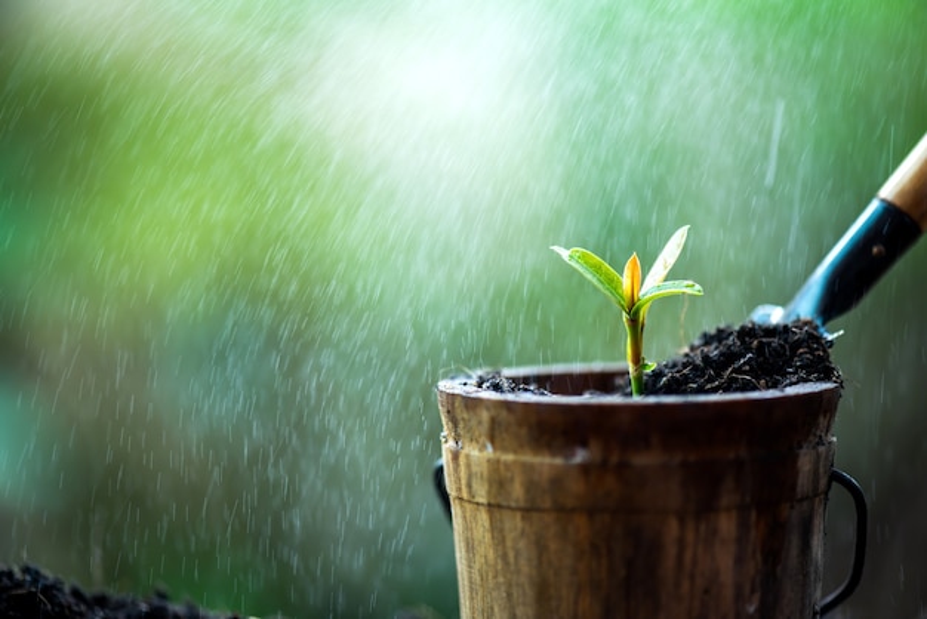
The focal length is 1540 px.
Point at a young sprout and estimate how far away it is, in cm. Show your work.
Pixel: (634, 293)
Opposite edges: (631, 255), (643, 393)
Span in the image = √((643 − 631)² + (393 − 255)²) = 139 px
Real span ≈ 4.5 cm
Distance from the camera = focal length × real span ÷ span in the image = 1540 × 4.5 ÷ 139 = 49.9 cm
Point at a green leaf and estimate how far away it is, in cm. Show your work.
Pixel: (596, 273)
Opposite edges: (551, 246), (627, 304)
Span in the image = √((627 − 551)² + (304 − 246)²) = 96 px
Real span ≈ 3.1 cm
Distance from the camera = focal length × real span ÷ span in the image = 1540 × 3.1 ÷ 96 = 49.7 cm
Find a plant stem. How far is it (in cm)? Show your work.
Pixel: (636, 354)
Opposite edges: (634, 319), (637, 396)
Span in the image = √((637 − 634)² + (396 − 319)²) = 77 px
Real span ≈ 2.5 cm
Distance from the camera = focal length × real span ÷ span in the image = 1540 × 2.5 ÷ 77 = 50.0 cm
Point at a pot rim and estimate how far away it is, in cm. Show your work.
Pixel: (606, 397)
Opposite edges: (437, 385), (840, 391)
Span in the image = √((840 − 437)² + (391 − 385)²) = 403 px
Real span ≈ 13.0 cm
Distance from the camera = focal length × real span ÷ span in the image = 1540 × 13.0 ÷ 403 = 49.7 cm
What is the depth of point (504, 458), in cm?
46.4
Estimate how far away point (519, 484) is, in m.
0.461
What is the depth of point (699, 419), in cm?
44.6
